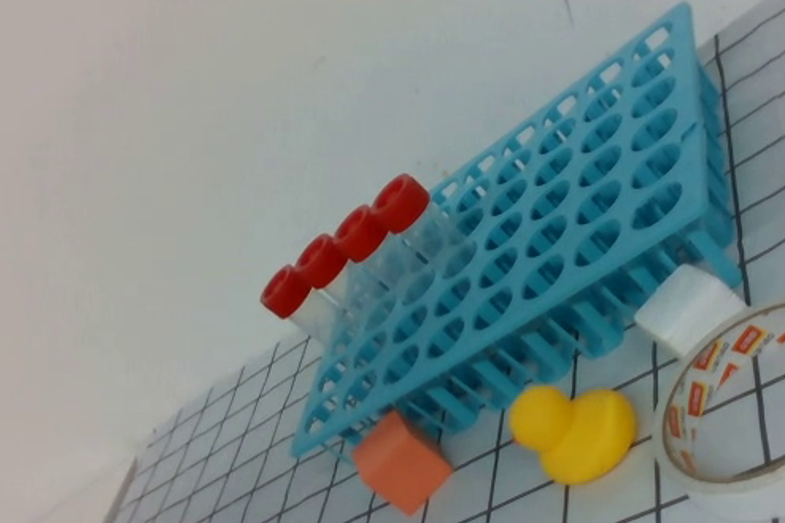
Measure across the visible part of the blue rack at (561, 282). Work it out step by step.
Real span ≈ 28.6 cm
Opposite edges: (292, 453), (719, 134)
Span in the image = sqrt((719 - 292)^2 + (453 - 134)^2) = 533 px
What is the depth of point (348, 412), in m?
0.515
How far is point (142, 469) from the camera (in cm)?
82.8
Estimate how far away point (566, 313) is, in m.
0.453
